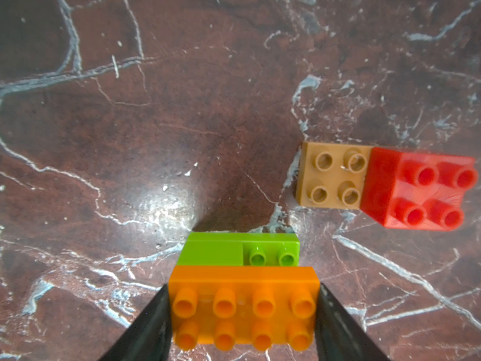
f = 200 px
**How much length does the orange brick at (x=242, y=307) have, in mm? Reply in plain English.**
From one end to the other, the orange brick at (x=242, y=307) is roughly 58 millimeters.

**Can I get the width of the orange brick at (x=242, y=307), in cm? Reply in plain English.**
In reality, the orange brick at (x=242, y=307) is 3.1 centimeters wide.

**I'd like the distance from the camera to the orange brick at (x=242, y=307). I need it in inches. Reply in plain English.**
The camera is separated from the orange brick at (x=242, y=307) by 3.3 inches.

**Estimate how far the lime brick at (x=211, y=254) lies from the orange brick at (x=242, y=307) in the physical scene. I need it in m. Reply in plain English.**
A string stretched from the orange brick at (x=242, y=307) to the lime brick at (x=211, y=254) would measure 0.025 meters.

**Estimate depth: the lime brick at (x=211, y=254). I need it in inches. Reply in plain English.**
Seen from the camera, the lime brick at (x=211, y=254) lies at a depth of 3.9 inches.

